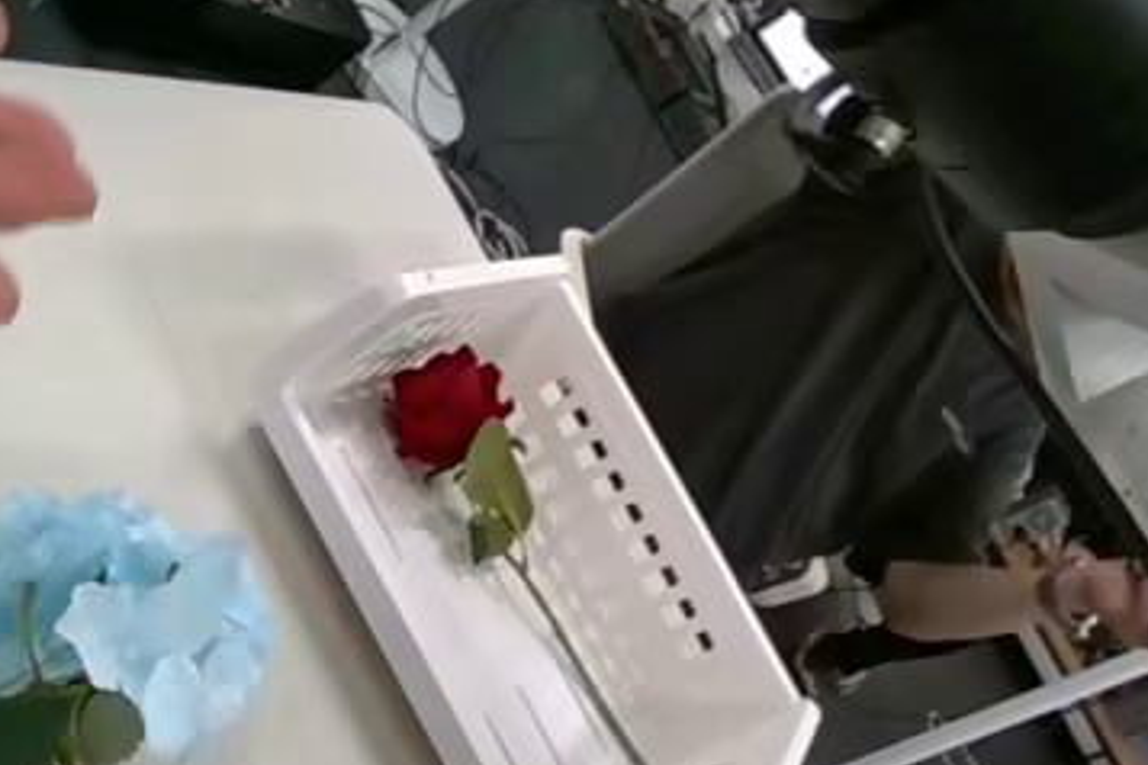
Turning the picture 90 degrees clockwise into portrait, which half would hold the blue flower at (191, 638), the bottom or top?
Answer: top
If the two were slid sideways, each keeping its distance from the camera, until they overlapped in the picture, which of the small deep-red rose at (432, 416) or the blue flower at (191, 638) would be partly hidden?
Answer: the small deep-red rose
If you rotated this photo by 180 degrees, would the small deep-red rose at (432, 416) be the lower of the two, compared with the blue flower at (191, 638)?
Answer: yes
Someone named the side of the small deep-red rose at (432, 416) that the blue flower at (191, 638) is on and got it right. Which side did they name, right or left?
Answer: left
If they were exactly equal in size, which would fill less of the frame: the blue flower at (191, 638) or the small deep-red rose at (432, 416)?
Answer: the small deep-red rose
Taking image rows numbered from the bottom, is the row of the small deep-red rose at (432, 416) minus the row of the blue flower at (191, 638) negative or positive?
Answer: positive
